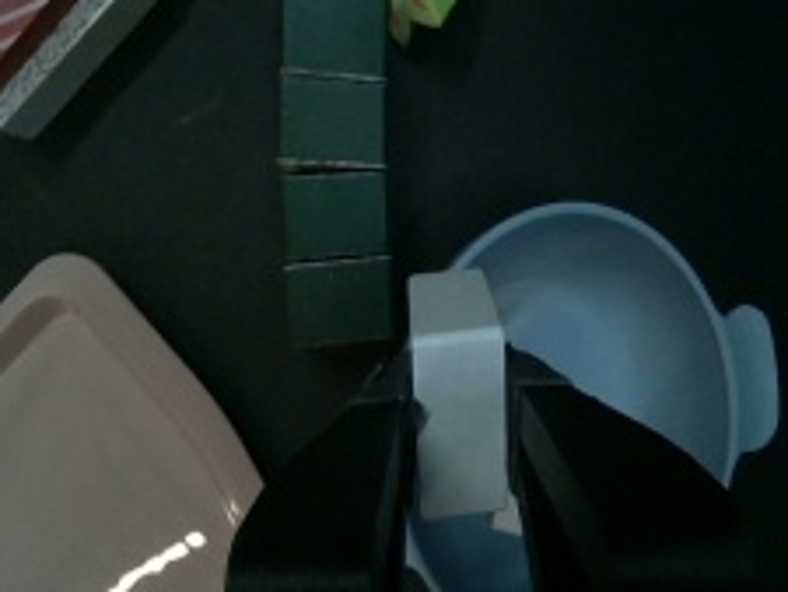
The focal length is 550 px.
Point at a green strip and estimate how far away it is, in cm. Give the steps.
Location: (334, 180)
Edges: (285, 220), (383, 214)
Apparent size = sqrt((383 - 285)^2 + (220 - 214)^2) = 98 px
True size ≈ 3.8 cm
Depth = focal length * true size / apparent size = 550 * 3.8 / 98 = 21.3 cm
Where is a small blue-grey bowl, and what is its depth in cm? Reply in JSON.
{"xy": [628, 338], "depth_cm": 25.6}
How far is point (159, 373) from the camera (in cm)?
23.3
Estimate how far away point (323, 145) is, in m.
0.213
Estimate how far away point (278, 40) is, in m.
0.246
